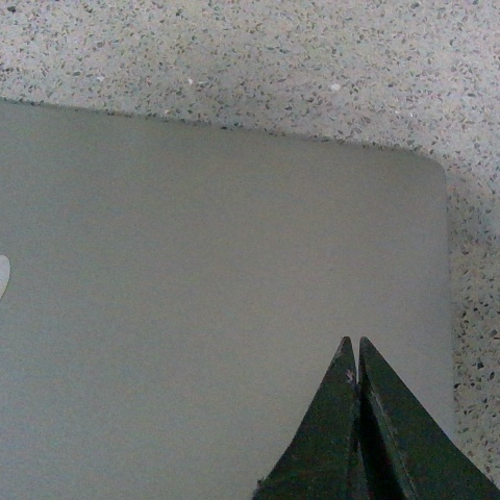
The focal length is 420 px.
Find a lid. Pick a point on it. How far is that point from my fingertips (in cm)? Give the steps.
Where the fingertips would meet: pixel (342, 348), depth ≈ 10.0 cm
Lid: pixel (206, 271), depth ≈ 17.5 cm
Ahead = object depth - fingertip depth = 17.5 - 10.0 = 7.5 cm
Right of the fingertips ≈ -5.1 cm
Down from the fingertips ≈ -1.6 cm
Straight-line distance = √(ahead² + right² + down²) = √(7.5² + (-5.1)² + (-1.6)²) = 9.2 cm
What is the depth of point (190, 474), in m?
0.15
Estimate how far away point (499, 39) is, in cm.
20.5
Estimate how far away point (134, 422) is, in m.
0.16
